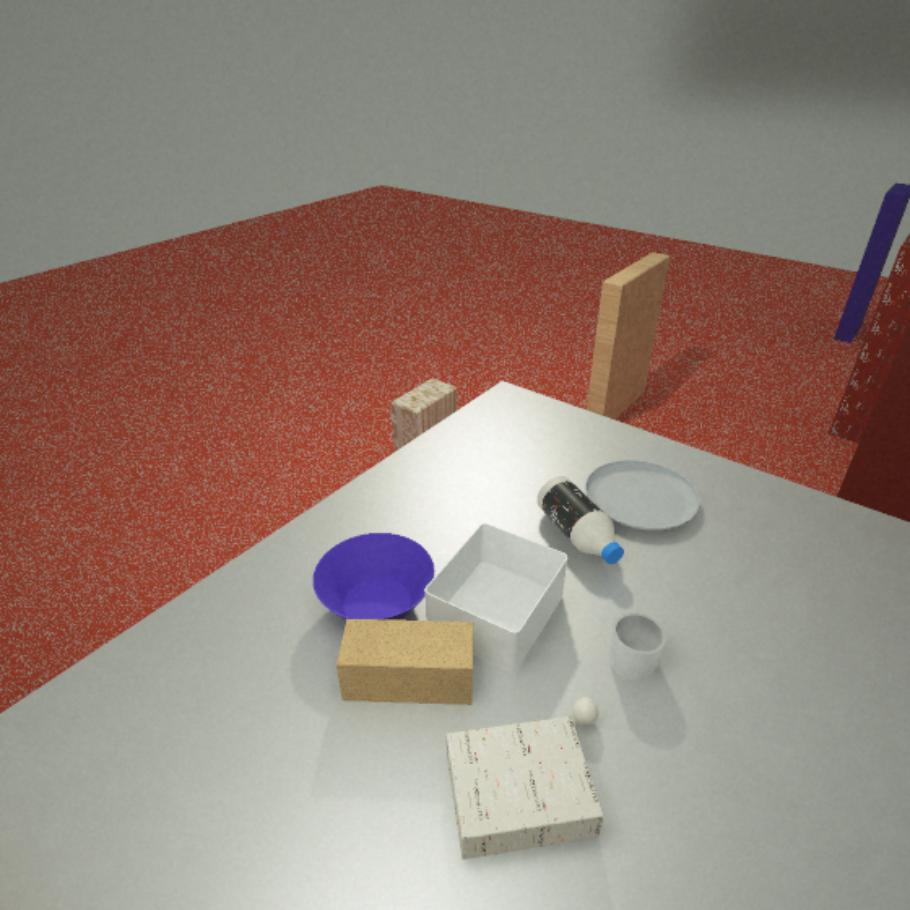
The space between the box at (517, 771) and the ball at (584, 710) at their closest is 17 mm.
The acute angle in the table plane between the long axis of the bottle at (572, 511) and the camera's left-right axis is 65 deg.
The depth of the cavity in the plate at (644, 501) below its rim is 13 mm.
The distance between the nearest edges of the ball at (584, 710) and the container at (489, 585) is 82 mm.
